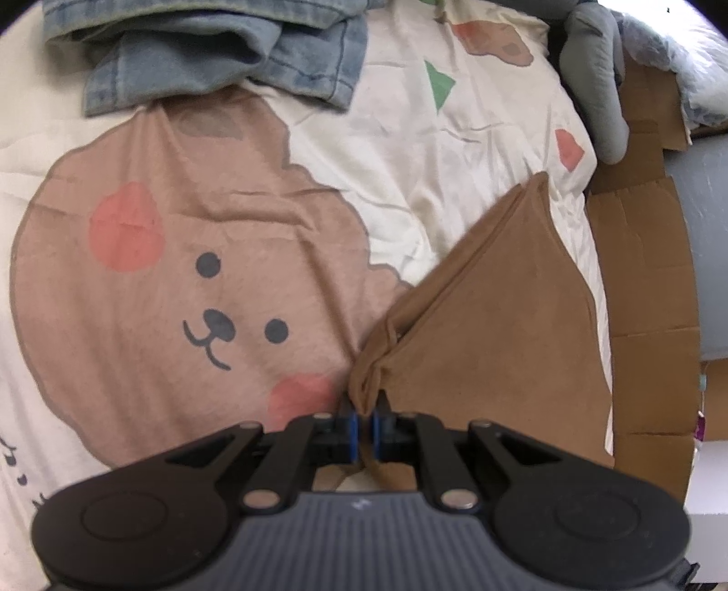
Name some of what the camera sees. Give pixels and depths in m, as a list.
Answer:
- cream sheet [410,150]: 0.190 m
- grey pillow [592,82]: 0.300 m

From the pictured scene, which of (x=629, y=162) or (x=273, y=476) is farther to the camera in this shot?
(x=629, y=162)

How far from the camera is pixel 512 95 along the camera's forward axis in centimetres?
28.2

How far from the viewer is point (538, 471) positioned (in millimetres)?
61

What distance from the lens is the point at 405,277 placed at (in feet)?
0.609

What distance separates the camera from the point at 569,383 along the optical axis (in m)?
0.297

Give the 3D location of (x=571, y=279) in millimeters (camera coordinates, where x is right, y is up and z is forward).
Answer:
(236, 41, 325)

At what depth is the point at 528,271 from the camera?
26.9 cm

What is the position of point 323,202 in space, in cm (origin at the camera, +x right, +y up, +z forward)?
(-1.9, 5.6, 15.6)

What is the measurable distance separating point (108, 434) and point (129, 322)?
42 mm

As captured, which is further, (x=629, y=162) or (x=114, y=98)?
(x=629, y=162)

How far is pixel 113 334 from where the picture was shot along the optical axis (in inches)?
3.67

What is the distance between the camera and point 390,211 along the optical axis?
0.600 feet

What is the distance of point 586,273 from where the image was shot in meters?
0.407

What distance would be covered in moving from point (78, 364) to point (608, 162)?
2.215 ft

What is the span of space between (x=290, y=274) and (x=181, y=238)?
5.1 centimetres

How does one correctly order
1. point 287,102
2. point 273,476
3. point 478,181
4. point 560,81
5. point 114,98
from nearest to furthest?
point 273,476
point 114,98
point 287,102
point 478,181
point 560,81

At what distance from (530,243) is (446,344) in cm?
15.9
